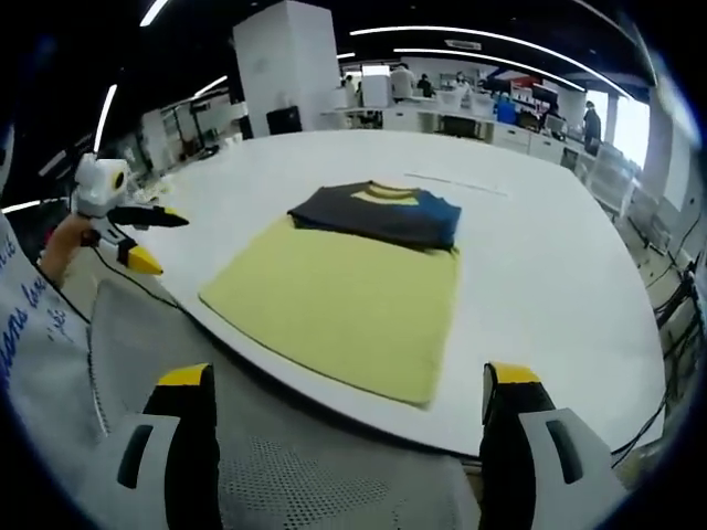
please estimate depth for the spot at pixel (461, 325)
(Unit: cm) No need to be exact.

25 cm

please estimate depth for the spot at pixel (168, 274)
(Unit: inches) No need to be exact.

15 in

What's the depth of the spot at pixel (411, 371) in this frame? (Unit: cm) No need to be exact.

22 cm

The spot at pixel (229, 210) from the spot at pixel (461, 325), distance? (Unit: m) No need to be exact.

0.59 m

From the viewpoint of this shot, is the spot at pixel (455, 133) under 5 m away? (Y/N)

Y

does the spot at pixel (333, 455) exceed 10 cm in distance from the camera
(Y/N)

Y

